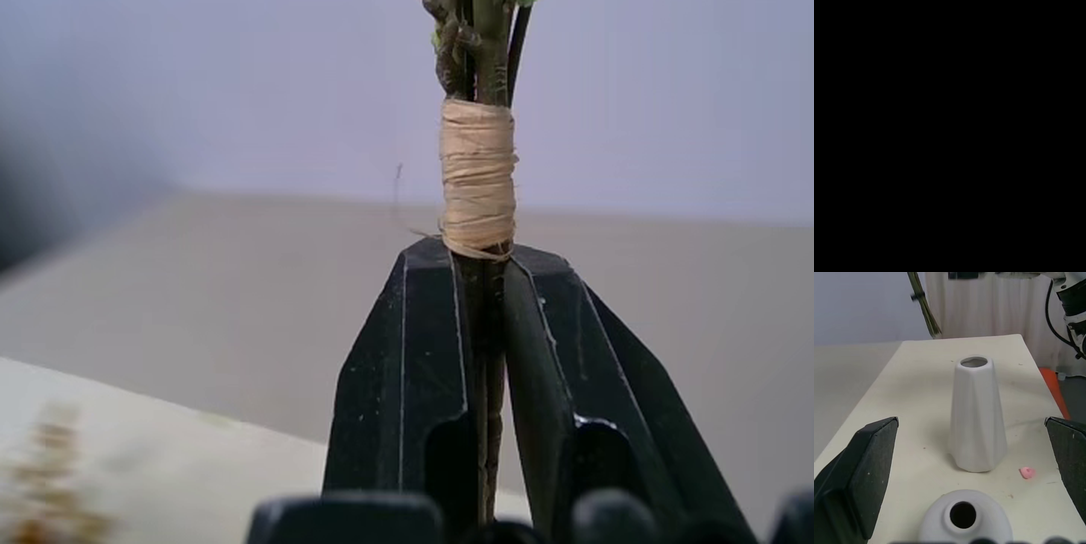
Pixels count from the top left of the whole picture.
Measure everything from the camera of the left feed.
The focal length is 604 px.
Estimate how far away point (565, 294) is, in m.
0.076
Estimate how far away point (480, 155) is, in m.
0.090
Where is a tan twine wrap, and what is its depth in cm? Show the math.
Location: (478, 177)
Endpoints: (479, 104), (479, 257)
Apparent span = 257 - 104 = 153 px
Physical span: about 2.3 cm
Depth = focal length * physical span / apparent span = 604 * 2.3 / 153 = 9.1 cm
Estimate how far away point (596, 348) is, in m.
0.068
